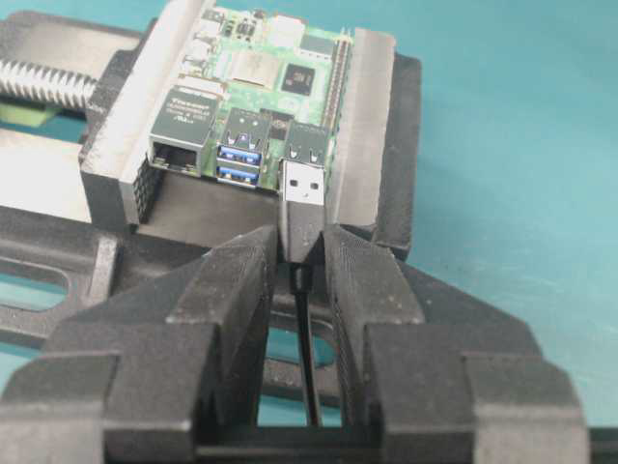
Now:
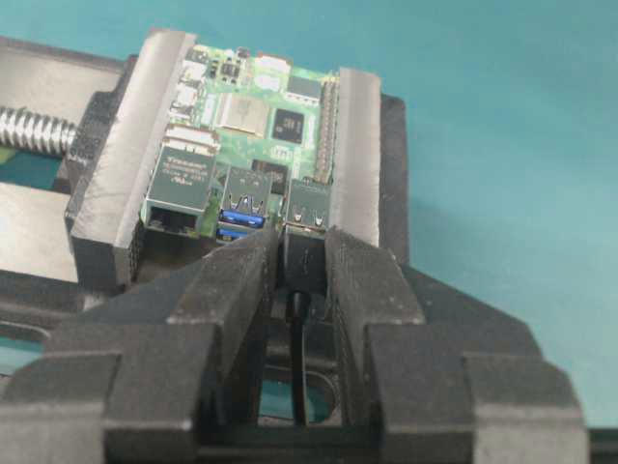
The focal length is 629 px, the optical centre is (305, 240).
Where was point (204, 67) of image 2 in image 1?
[219, 25]
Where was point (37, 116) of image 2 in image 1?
[62, 71]
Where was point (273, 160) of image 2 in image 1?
[281, 110]
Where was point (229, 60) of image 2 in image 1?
[245, 20]
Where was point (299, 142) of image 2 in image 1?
[308, 94]
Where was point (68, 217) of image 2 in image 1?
[80, 158]
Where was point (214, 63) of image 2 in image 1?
[230, 23]
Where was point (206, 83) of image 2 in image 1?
[221, 41]
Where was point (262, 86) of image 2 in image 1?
[275, 44]
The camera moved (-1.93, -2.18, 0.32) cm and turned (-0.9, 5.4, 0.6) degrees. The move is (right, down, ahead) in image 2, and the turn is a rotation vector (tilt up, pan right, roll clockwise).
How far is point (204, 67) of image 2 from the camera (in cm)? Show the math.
Same point in image 1: (219, 25)
Lens distortion: small
Corrected for the turn = (219, 25) rotated by (0.9, -5.4, -0.6) degrees = (155, 11)
Shift in y = 11 - 67 = -56 px
Pixels from centre = 11 - 240 = -229 px
Depth = (focal length * move down - pixels from centre * move ahead) / shift = (629 * (-2.18) - (-229) * 0.32) / (-56) = (-1371.22 - (-73.28)) / (-56) = -1297.94 / (-56) = 23.2 cm
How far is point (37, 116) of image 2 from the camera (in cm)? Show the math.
Same point in image 1: (62, 71)
Lens distortion: small
Corrected for the turn = (62, 71) rotated by (0.9, -5.4, -0.6) degrees = (-12, 56)
Shift in y = 56 - 116 = -60 px
Pixels from centre = 56 - 240 = -184 px
Depth = (focal length * move down - pixels from centre * move ahead) / shift = (629 * (-2.18) - (-184) * 0.32) / (-60) = (-1371.22 - (-58.88)) / (-60) = -1312.34 / (-60) = 21.9 cm
